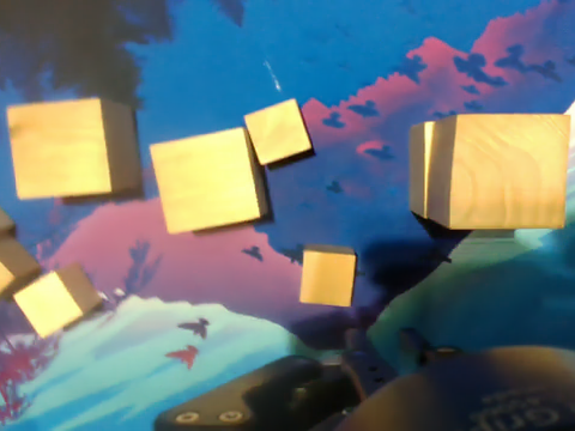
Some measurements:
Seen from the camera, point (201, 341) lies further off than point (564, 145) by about 118 millimeters.
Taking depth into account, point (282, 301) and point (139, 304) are 90 millimeters apart.
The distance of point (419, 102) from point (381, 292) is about 117 millimeters.
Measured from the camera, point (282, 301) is 337 millimeters away.
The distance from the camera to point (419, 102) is 320 millimeters.
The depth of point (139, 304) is 341 millimeters.
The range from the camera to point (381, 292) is 334 millimeters.
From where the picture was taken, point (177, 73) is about 325 millimeters away.
